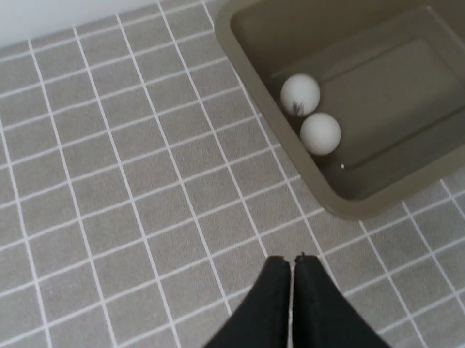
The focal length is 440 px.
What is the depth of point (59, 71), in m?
0.459
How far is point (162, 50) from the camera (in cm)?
47.8
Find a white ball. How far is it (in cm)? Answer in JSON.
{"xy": [319, 134], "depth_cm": 41.3}
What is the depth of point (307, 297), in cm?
9.2
